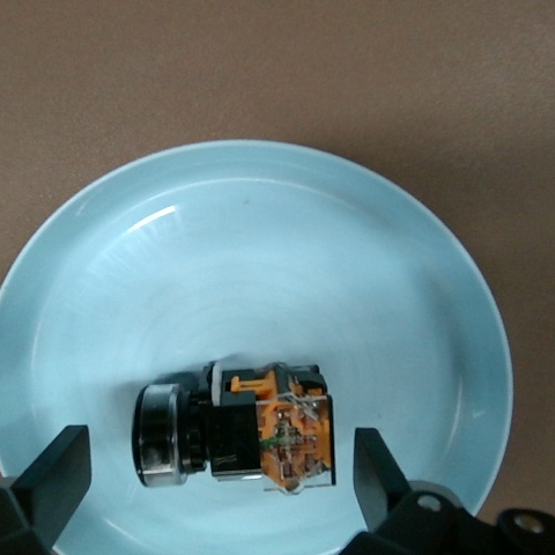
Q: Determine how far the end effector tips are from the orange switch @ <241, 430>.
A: 1.0 in.
